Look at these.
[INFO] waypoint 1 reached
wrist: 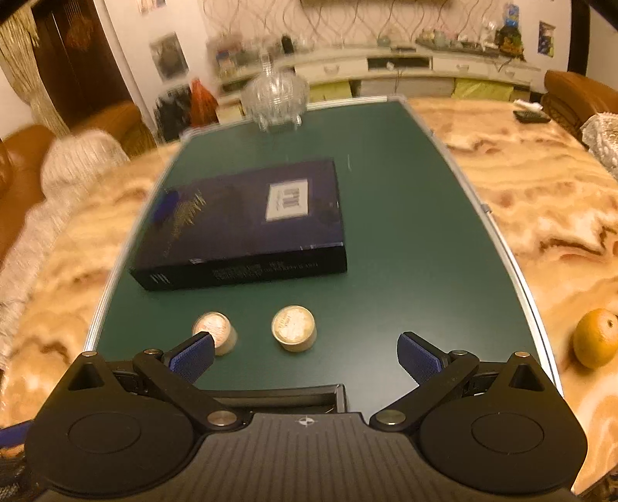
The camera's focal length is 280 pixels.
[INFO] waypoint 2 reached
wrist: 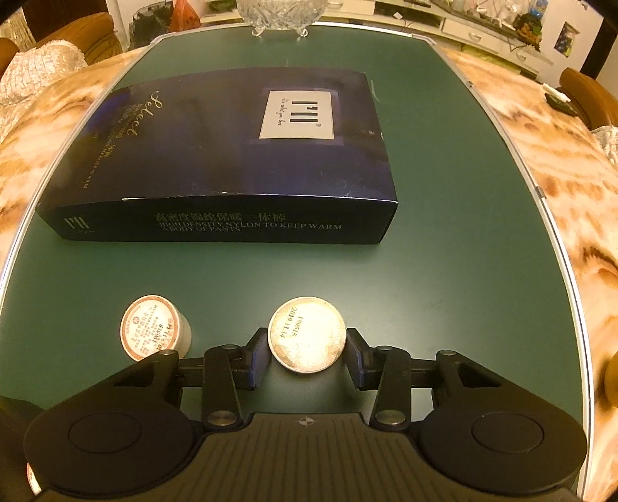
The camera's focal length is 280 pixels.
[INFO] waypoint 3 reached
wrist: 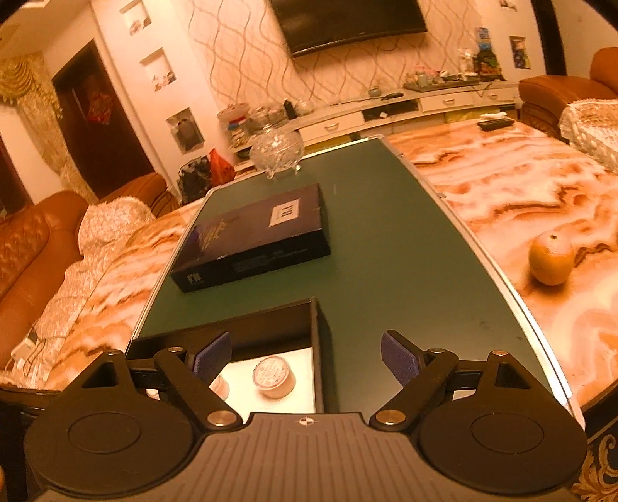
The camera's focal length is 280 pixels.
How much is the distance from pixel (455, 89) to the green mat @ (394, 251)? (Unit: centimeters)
approximately 205.8 cm
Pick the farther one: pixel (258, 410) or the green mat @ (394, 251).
the green mat @ (394, 251)
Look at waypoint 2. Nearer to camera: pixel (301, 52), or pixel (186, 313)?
pixel (186, 313)
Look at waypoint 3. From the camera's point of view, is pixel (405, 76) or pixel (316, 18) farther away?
pixel (405, 76)
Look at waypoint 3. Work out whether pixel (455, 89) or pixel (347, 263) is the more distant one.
pixel (455, 89)
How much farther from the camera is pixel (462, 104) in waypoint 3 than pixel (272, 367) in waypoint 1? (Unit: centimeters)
143.2 cm
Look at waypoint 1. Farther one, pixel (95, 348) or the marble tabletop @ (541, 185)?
the marble tabletop @ (541, 185)
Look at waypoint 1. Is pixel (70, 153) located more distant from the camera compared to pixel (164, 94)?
no
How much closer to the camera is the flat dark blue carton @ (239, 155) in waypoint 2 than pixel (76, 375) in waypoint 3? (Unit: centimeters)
25.9 cm
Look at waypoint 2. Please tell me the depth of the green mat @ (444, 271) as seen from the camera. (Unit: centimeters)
approximately 19.5 cm
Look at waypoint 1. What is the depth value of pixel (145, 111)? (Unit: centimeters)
approximately 184.9 cm
